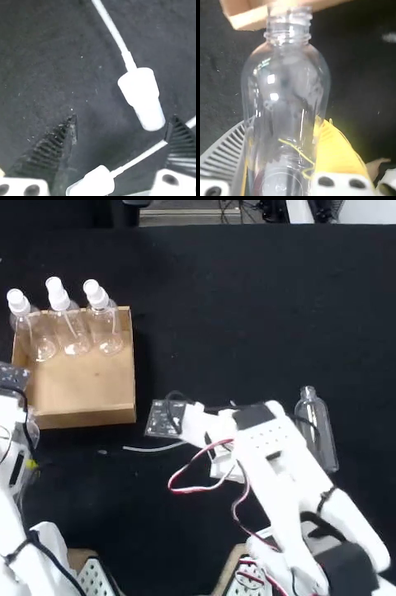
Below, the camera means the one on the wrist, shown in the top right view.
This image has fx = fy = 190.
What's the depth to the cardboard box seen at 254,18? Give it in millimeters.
Estimated at 108 mm.
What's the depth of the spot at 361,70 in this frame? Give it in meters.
About 0.173 m from the camera.
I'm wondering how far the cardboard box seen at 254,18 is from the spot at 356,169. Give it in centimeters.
It comes to 10.5 cm.
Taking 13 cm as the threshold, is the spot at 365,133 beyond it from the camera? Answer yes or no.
yes
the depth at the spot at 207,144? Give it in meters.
0.206 m or so.
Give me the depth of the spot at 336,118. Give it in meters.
It's 0.188 m away.
